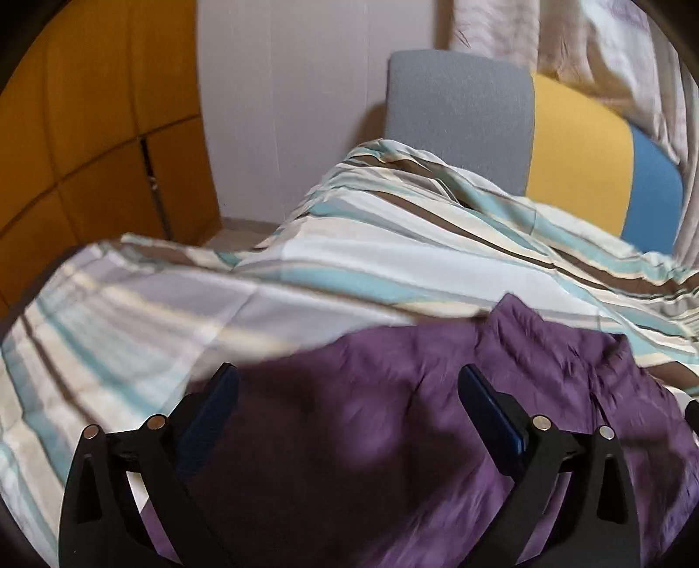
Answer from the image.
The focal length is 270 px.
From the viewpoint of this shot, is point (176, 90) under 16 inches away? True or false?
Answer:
False.
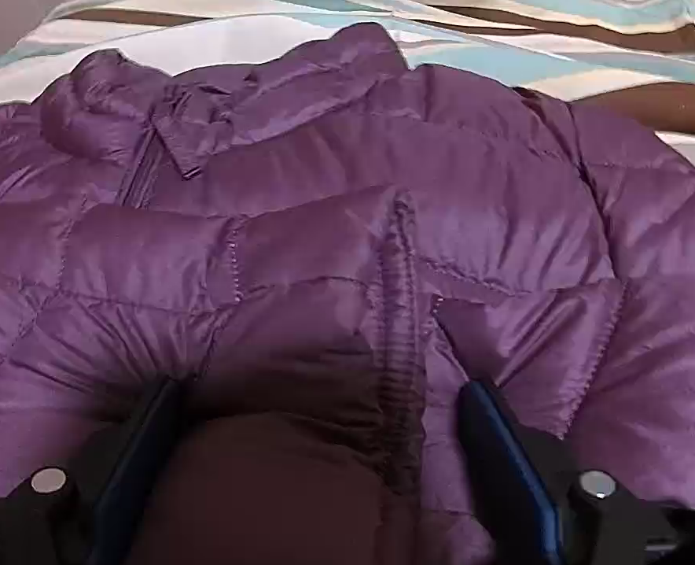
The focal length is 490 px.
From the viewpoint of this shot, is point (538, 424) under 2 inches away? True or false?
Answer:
False.
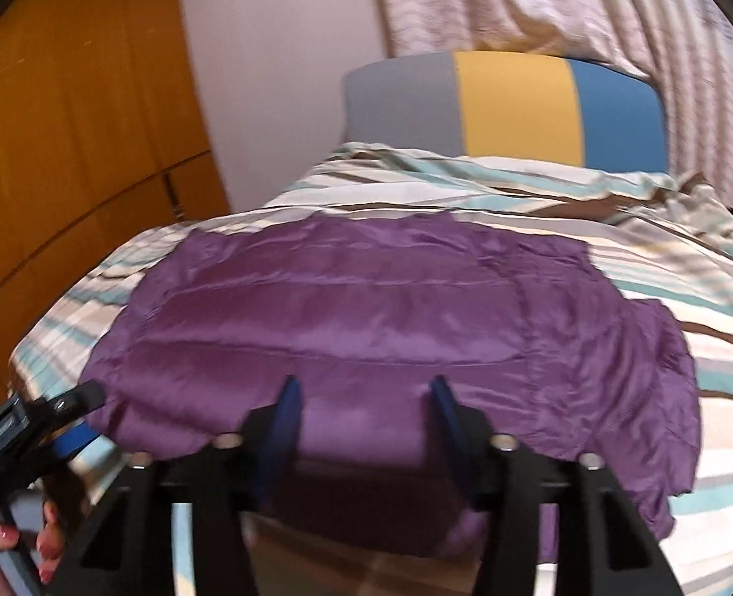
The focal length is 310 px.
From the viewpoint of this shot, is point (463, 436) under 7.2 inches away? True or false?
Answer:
True.
